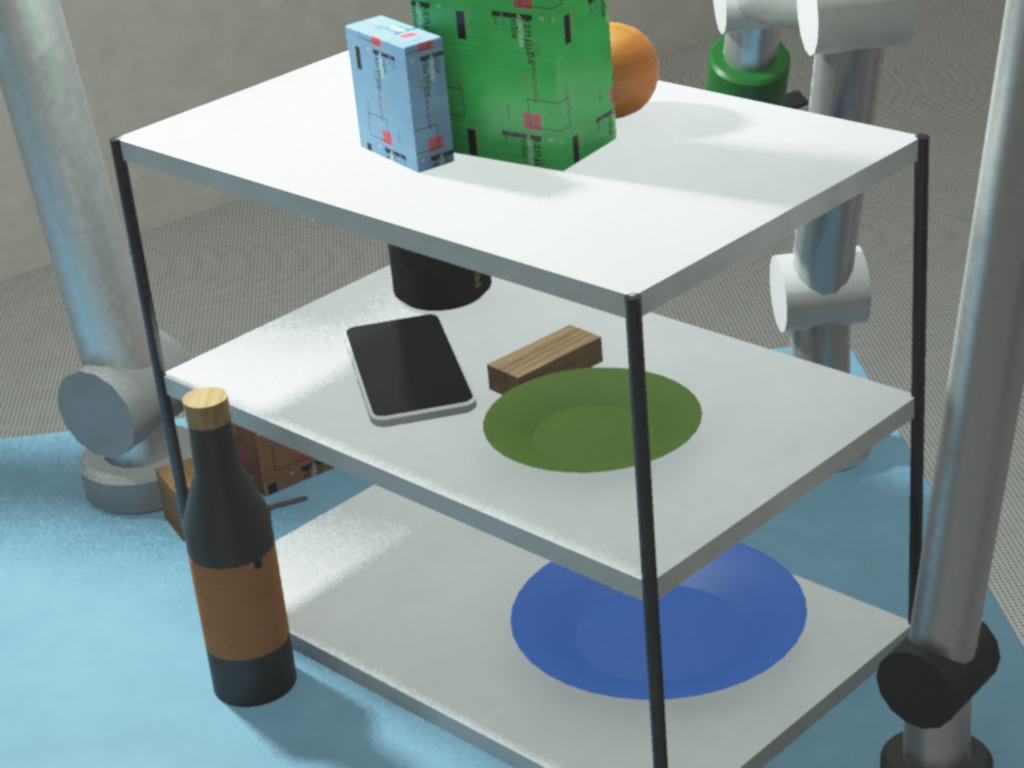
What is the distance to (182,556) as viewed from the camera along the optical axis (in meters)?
1.544

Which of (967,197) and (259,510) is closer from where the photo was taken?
(259,510)

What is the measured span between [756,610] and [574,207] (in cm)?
37.9

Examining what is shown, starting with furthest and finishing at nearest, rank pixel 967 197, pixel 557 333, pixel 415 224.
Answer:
pixel 967 197 → pixel 557 333 → pixel 415 224

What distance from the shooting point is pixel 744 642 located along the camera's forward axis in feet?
4.409

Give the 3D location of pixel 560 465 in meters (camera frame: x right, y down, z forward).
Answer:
(0.030, 0.051, 1.206)

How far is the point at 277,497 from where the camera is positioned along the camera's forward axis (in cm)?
161.5

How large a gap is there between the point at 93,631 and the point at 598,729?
416 mm

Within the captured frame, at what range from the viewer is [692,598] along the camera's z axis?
1399 millimetres

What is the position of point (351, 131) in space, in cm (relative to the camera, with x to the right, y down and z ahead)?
(-10.7, -16.8, 128.6)

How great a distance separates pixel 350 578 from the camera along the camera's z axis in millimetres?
1468

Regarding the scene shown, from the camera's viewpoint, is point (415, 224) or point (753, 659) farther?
point (753, 659)

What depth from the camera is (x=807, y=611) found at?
1380 millimetres

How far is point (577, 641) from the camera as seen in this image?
4.473ft

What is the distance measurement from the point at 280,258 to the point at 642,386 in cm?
317.4

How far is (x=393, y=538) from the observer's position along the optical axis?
4.968 feet

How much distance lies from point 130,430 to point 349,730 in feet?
1.212
